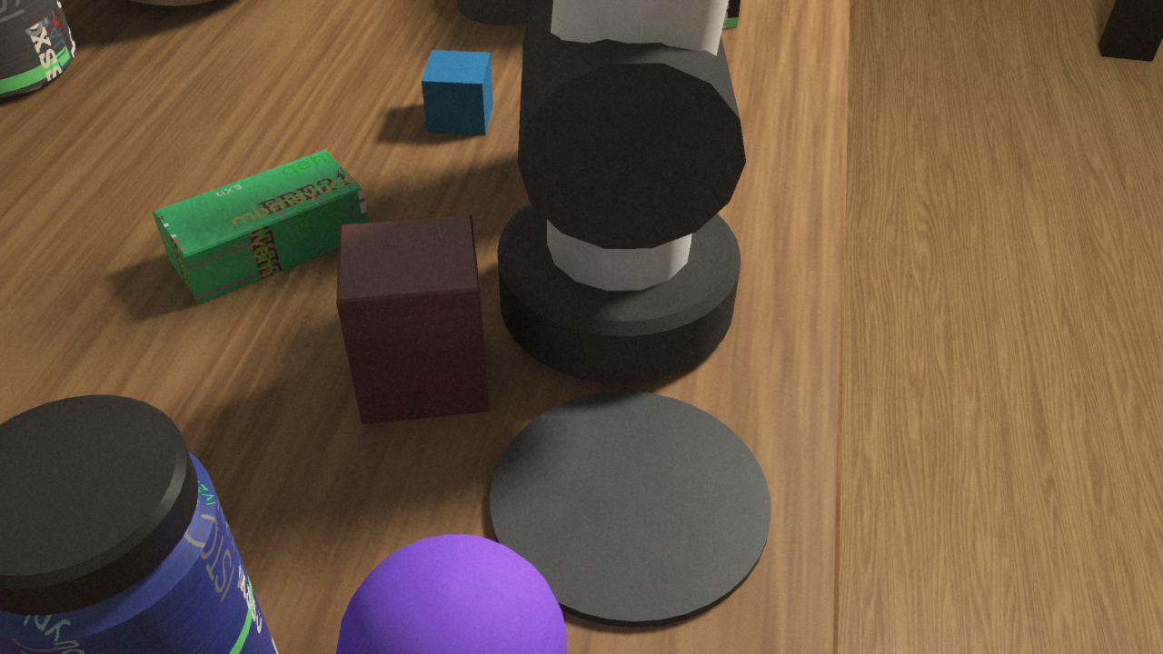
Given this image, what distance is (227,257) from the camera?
0.449 meters

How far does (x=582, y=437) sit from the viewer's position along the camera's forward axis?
398 mm

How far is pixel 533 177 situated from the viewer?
0.358 meters

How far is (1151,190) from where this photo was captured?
1.647 metres

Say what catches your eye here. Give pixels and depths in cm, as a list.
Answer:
- cube (458, 93): 53.4 cm
- box (260, 224): 45.1 cm

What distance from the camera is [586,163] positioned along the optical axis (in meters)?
0.354

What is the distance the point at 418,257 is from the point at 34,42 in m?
0.322

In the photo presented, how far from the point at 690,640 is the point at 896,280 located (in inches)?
48.38

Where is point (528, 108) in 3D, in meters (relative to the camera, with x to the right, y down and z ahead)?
(-0.018, -0.073, 0.347)

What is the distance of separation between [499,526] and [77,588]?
164 millimetres

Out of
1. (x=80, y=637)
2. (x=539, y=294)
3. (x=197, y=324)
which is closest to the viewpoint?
(x=80, y=637)

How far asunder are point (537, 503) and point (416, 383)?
0.215ft

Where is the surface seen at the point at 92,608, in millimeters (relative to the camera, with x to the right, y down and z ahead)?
(-111, 64, 235)

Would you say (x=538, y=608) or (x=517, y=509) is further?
(x=517, y=509)

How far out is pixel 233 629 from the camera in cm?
27.5

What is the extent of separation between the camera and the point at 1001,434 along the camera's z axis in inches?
50.49

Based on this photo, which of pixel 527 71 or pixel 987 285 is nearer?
pixel 527 71

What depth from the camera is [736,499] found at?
1.242ft
